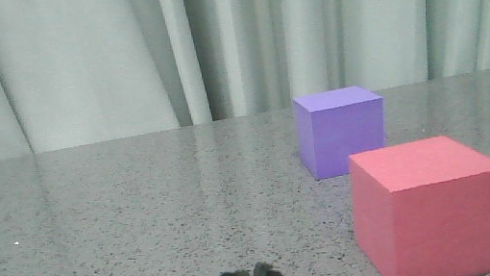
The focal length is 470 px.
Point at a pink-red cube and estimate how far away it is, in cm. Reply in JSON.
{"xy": [431, 215], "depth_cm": 22.9}
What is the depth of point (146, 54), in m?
0.60
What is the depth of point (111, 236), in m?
0.36
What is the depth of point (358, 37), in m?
0.64
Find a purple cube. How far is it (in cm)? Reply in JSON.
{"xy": [337, 130], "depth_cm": 38.2}
